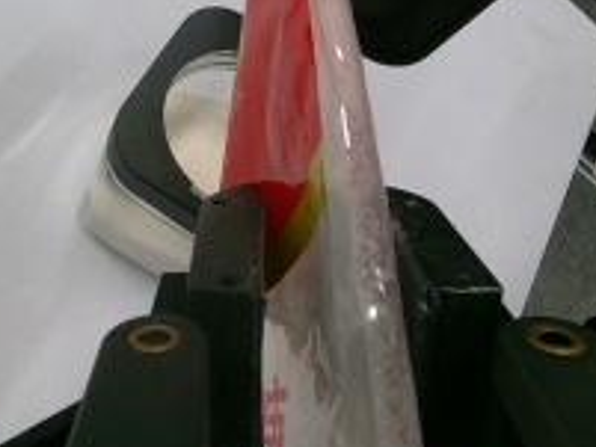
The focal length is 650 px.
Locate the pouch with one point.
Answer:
(283,69)

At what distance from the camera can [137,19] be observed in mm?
295

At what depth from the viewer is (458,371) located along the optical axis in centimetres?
8.2

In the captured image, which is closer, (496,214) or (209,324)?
(209,324)

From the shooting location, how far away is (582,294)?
130.0 cm

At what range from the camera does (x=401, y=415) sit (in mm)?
73

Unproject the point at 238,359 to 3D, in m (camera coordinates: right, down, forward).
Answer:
(-0.008, 0.017, 0.080)

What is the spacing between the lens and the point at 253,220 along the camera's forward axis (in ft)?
0.322

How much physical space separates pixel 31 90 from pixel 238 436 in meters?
0.227

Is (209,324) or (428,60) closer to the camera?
(209,324)

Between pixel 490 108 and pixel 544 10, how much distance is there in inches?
3.59

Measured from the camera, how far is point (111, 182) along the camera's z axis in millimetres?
216

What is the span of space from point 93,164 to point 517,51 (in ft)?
0.871

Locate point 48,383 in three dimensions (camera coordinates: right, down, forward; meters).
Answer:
(-0.096, 0.061, 0.239)

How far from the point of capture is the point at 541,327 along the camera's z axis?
0.079 meters

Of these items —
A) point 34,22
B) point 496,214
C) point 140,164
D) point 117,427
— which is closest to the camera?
point 117,427

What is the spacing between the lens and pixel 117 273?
261 millimetres
